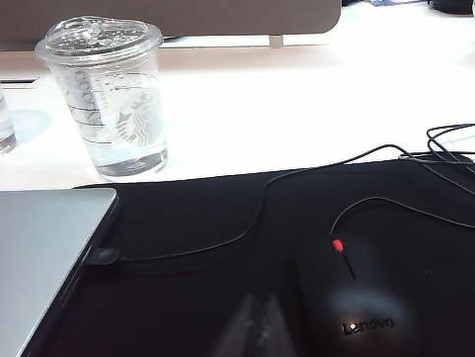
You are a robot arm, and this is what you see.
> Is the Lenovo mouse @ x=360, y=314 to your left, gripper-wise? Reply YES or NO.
NO
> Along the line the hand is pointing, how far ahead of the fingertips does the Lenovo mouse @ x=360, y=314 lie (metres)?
approx. 0.091 metres
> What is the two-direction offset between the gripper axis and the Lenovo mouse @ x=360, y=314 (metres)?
right by 0.036 metres; down by 0.117 metres
